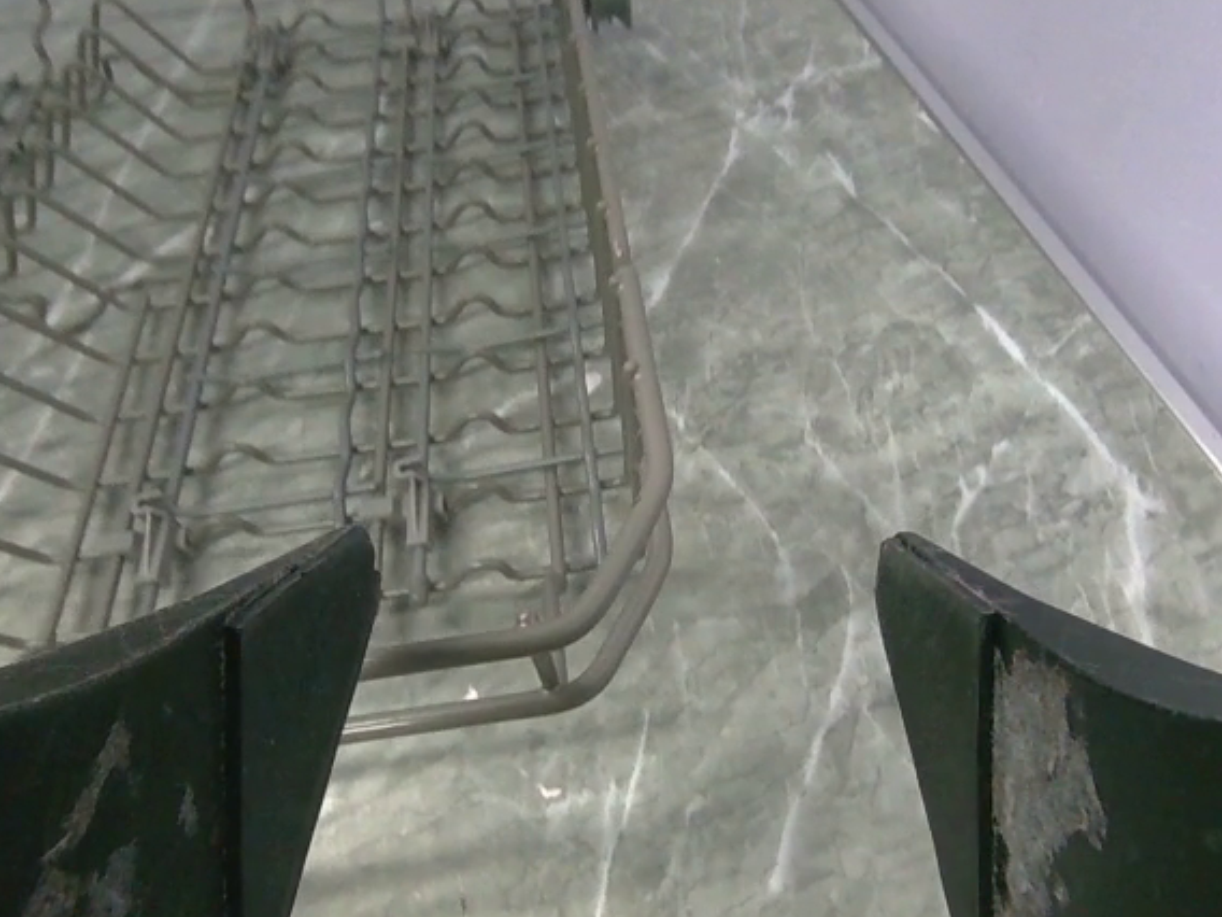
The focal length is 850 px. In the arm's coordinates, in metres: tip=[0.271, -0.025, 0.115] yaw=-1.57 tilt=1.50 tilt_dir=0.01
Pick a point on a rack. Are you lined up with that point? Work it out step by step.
Rack: pixel (371, 317)
Going straight down, the gripper lands at: (661, 733)
Error right in the picture ≈ -0.117 m
Error up in the picture ≈ 0.164 m
Picture right, in the arm's axes = (cos(yaw), sin(yaw)) = (cos(-1.57), sin(-1.57)) = (0.001, -1.000)
Picture up, in the arm's axes = (-sin(yaw), cos(yaw)) = (1.000, 0.001)
Move = error right · picture right + error up · picture up = -0.117 · (0.001, -1.000) + 0.164 · (1.000, 0.001) = (0.164, 0.117) m
Target = tip + move = (0.271, -0.025) + (0.164, 0.117) = (0.435, 0.092) m
Length of the move = √(0.164² + 0.117²) = 0.201 m
Lined up (within 0.02 m)? 0.201 ≥ 0.02, so no
